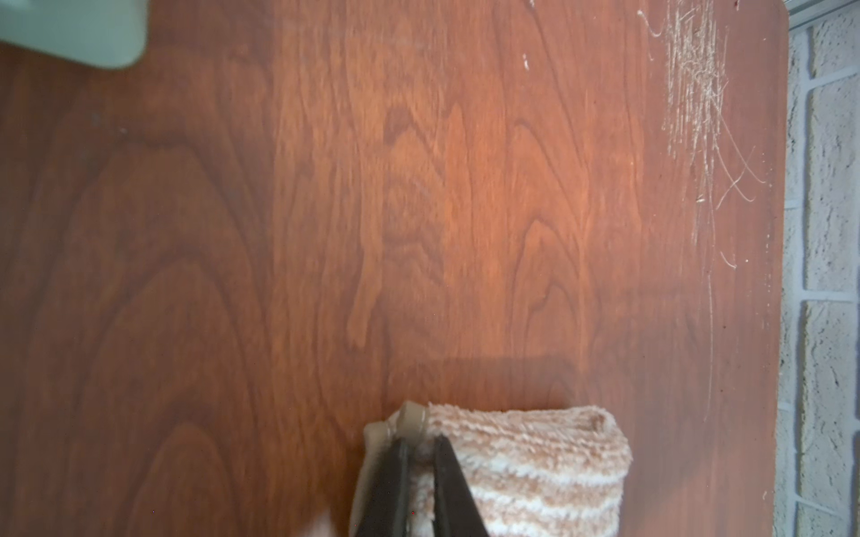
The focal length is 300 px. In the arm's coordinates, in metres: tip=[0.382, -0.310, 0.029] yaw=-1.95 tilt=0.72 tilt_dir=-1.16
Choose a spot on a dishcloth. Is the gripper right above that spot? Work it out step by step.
Dishcloth: at (526, 464)
Going straight down, the gripper lands at: (425, 442)
Offset right in the image: about 0.033 m
Offset up in the image: about -0.010 m
Image right, in the arm's axes = (cos(yaw), sin(yaw)) = (cos(-1.95), sin(-1.95)) = (-0.370, -0.929)
Image up, in the arm's axes = (-sin(yaw), cos(yaw)) = (0.929, -0.370)
Move = offset right * image right + offset up * image up = 0.033 * (-0.370, -0.929) + (-0.010) * (0.929, -0.370) = (-0.022, -0.027) m
Target = tip + move = (0.382, -0.310) + (-0.022, -0.027) = (0.360, -0.337) m
Length of the move = sqrt((-0.022)^2 + (-0.027)^2) = 0.035 m
Lined up (within 0.02 m)? 0.035 >= 0.02, so no
